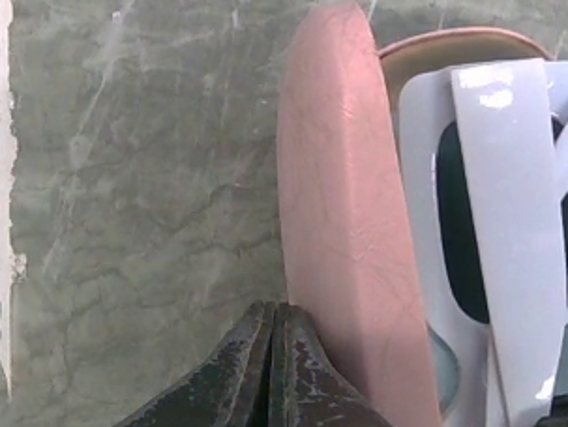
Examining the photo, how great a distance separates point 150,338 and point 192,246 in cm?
2.4

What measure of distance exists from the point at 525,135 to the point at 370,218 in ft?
0.148

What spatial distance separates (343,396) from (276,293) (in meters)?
0.092

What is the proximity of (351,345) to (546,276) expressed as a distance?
0.162ft

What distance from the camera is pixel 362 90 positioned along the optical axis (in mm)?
130

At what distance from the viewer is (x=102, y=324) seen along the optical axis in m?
0.168

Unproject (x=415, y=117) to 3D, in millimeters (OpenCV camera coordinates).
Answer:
(29, -21, 163)

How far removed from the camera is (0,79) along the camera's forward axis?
0.538 feet

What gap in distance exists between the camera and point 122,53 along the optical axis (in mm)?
176

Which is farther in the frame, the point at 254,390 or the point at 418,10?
the point at 418,10

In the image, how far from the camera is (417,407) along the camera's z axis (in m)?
0.124

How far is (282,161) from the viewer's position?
6.02 inches

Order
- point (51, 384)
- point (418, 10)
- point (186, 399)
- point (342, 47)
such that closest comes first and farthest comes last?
point (186, 399)
point (342, 47)
point (51, 384)
point (418, 10)

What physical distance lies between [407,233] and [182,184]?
2.74 inches

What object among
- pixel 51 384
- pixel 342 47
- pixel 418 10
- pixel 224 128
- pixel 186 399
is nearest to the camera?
pixel 186 399

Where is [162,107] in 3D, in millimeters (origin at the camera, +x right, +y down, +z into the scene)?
(-29, -25, 179)

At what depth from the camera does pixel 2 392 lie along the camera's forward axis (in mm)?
158

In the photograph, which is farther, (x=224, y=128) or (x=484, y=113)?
(x=224, y=128)

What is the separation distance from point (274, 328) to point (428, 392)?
1.14 inches

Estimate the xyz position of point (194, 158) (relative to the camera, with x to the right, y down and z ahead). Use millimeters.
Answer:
(-22, -13, 181)

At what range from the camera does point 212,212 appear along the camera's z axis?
0.597 feet

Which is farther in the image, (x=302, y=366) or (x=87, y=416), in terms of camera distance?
(x=87, y=416)

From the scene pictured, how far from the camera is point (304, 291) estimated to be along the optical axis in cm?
14.2
